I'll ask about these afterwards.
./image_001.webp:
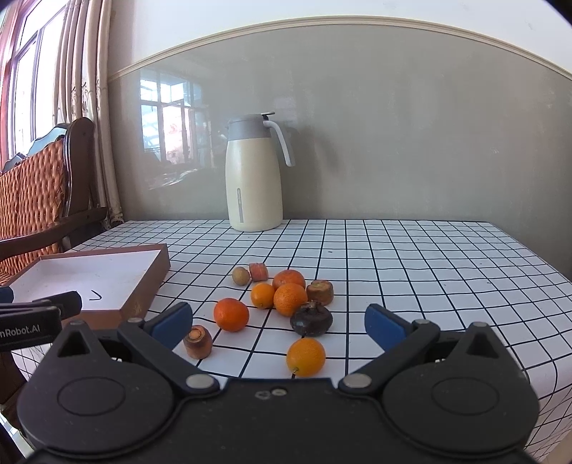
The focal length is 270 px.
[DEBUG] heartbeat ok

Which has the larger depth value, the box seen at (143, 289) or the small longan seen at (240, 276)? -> Looks like the small longan.
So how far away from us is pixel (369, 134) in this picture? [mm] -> Estimated at 626 millimeters.
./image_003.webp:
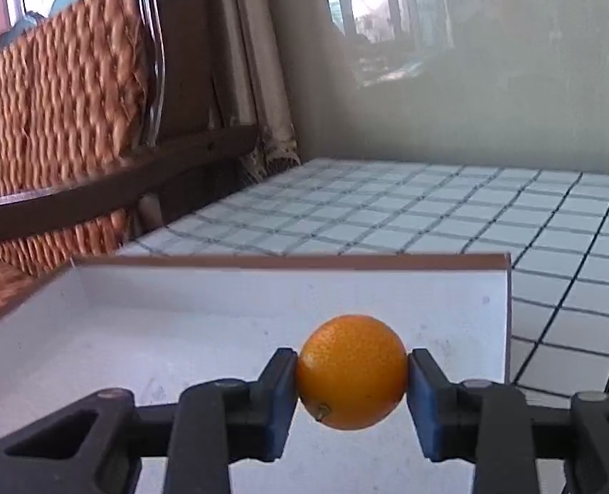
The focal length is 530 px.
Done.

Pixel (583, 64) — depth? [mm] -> Roughly 506 millimeters from the viewpoint.
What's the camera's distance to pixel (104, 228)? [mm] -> That's 772 millimeters.
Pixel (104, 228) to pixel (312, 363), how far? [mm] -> 720 millimeters or so.
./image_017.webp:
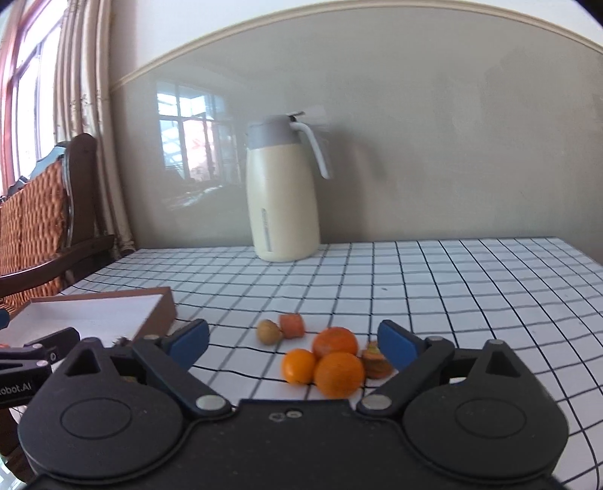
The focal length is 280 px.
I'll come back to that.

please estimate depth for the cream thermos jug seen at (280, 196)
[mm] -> I'd say 498 millimeters.
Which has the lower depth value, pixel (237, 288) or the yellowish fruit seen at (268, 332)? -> I'd say the yellowish fruit seen at (268, 332).
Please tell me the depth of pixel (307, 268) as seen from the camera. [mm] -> It's roughly 497 millimeters from the lens.
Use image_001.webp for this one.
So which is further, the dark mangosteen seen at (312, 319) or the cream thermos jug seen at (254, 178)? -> It's the cream thermos jug.
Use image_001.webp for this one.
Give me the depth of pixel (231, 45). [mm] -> I'd say 610 millimeters.
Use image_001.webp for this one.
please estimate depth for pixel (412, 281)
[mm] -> Depth: 365 millimeters.
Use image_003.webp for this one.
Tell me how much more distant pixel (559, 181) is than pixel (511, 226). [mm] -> Pixel (559, 181) is farther by 81 millimeters.
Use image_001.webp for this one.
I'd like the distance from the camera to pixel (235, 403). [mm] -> 50 millimeters.
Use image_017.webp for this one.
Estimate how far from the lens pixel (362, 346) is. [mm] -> 277 millimeters or so.
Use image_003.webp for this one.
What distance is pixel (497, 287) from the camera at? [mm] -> It's 276 millimeters away.
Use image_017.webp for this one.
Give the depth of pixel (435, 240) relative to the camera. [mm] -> Depth: 576 millimeters.
